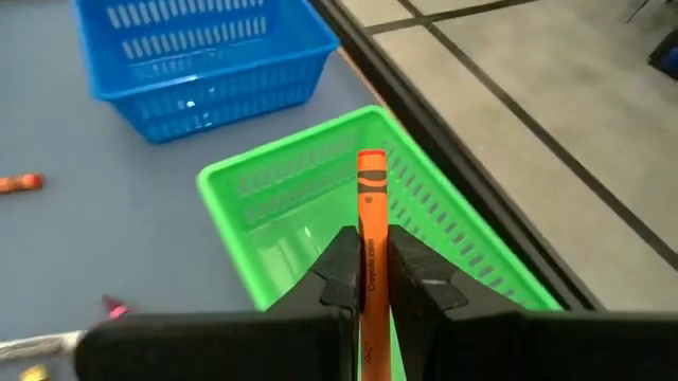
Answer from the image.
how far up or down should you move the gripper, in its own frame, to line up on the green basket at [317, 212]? down by 0.038 m
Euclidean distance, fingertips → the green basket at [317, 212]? 0.119 m
